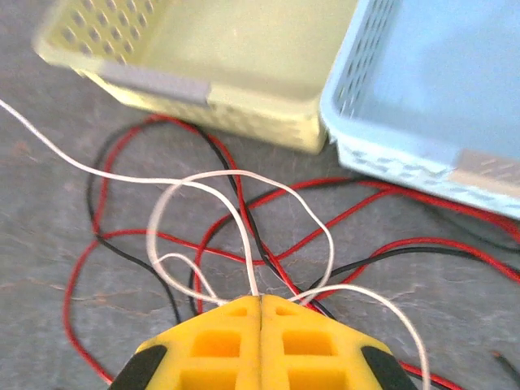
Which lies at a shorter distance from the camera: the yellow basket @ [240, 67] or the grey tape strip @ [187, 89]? the grey tape strip
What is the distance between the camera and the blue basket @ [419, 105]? 22.5 centimetres
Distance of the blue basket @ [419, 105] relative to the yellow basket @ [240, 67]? 14.6 centimetres
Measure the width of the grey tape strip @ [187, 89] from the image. 1.3 centimetres
